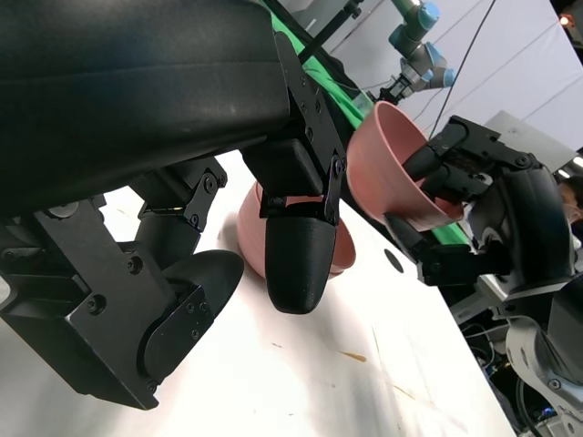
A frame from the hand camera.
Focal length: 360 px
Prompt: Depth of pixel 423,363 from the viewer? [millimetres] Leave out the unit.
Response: 498

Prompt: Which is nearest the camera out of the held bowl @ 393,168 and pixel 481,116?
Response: held bowl @ 393,168

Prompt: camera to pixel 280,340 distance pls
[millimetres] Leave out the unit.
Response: 301

